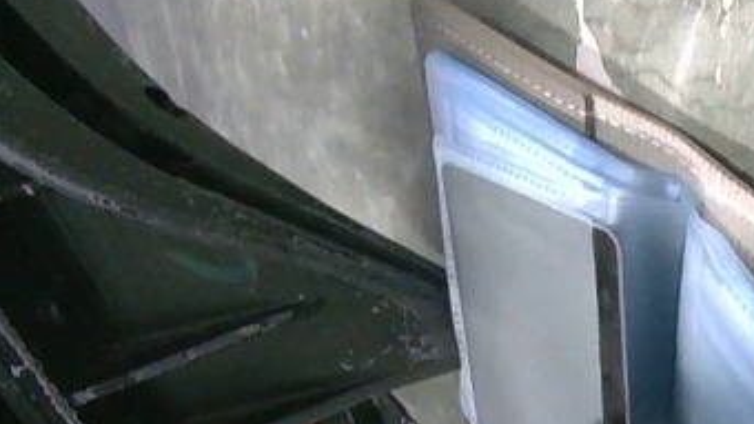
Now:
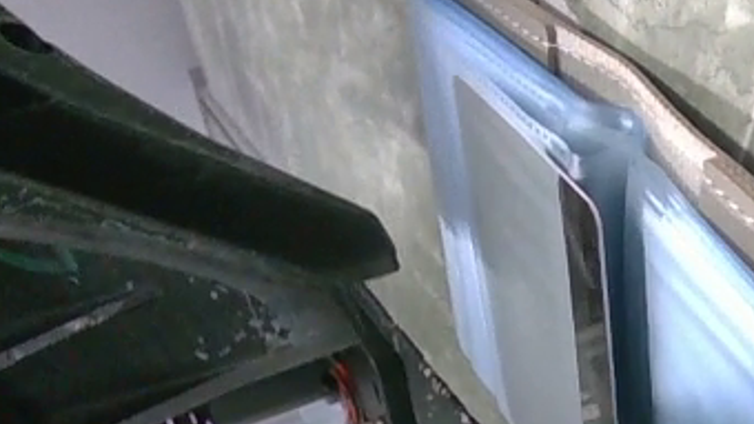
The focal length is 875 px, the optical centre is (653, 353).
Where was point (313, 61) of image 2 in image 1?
[295, 113]
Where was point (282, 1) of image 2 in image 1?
[262, 52]
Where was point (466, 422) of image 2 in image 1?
out of view
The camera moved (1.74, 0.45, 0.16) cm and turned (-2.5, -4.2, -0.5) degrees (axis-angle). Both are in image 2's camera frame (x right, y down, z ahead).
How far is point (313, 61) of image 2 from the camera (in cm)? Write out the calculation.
In image 1: (295, 113)
Lens distortion: small
Without the rotation = (295, 113) rotated by (2.5, 4.2, 0.5) degrees = (366, 76)
Parallax in x = 366 - 313 = 53 px
Pixels from centre = 366 - 653 = -287 px
Depth = (focal length × move right - pixels from centre × move ahead) / parallax = (875 × 1.74 - (-287) × 0.16) / 53 = (1522.5 - (-45.92)) / 53 = 1568.42 / 53 = 29.6 cm
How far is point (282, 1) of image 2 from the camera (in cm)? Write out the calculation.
In image 1: (262, 52)
Lens distortion: small
Without the rotation = (262, 52) rotated by (2.5, 4.2, 0.5) degrees = (334, 15)
Parallax in x = 334 - 282 = 52 px
Pixels from centre = 334 - 653 = -319 px
Depth = (focal length × move right - pixels from centre × move ahead) / parallax = (875 × 1.74 - (-319) × 0.16) / 52 = (1522.5 - (-51.04)) / 52 = 1573.54 / 52 = 30.3 cm
